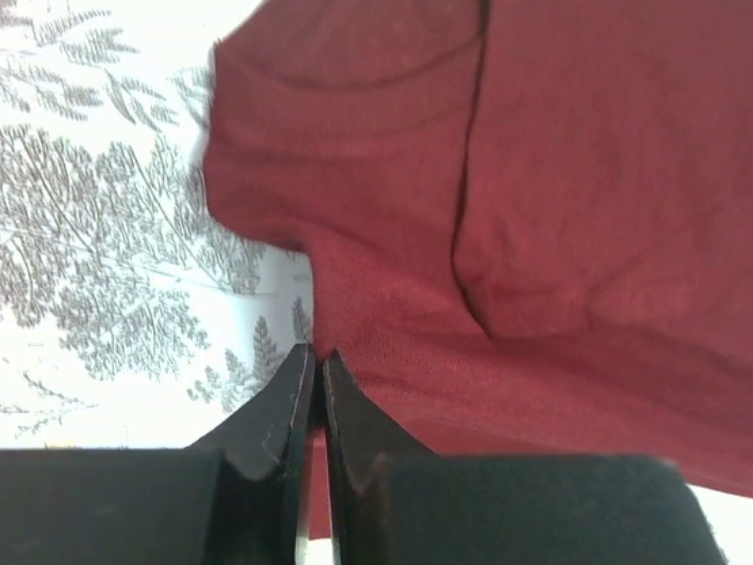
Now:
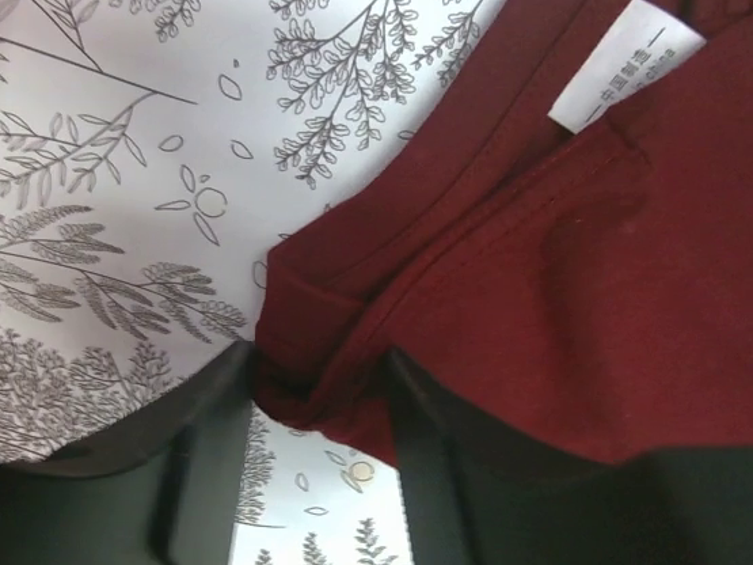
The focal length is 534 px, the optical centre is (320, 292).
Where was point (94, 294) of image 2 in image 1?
[116, 91]
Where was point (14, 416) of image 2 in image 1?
[45, 211]
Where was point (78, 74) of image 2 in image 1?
out of view
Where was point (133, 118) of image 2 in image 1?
out of view
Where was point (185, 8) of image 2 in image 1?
out of view
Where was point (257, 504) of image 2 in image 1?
[254, 275]
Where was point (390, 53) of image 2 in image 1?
out of view
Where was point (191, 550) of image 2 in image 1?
on the gripper
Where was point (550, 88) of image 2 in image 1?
out of view
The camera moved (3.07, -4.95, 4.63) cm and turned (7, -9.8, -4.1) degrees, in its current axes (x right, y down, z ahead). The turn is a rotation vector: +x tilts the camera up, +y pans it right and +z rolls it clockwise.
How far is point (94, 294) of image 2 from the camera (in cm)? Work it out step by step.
Match in image 1: (116, 91)
Lens distortion: small
Corrected for the turn = (116, 91) rotated by (-7, 9.8, 4.1) degrees = (232, 160)
Shift in x = 232 - 94 = 138 px
Pixels from centre = 232 - 320 = -88 px
Depth = (focal length * move right - pixels from centre * move ahead) / shift = (534 * 3.07 - (-88) * 4.63) / 138 = (1639.38 - (-407.44)) / 138 = 2046.82 / 138 = 14.8 cm
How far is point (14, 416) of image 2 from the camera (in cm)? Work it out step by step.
Match in image 1: (45, 211)
Lens distortion: small
Corrected for the turn = (45, 211) rotated by (-7, 9.8, 4.1) degrees = (158, 265)
Shift in y = 265 - 416 = -151 px
Pixels from centre = 265 - 292 = -27 px
Depth = (focal length * move down - pixels from centre * move ahead) / shift = (534 * (-4.95) - (-27) * 4.63) / (-151) = (-2643.3 - (-125.01)) / (-151) = -2518.29 / (-151) = 16.7 cm
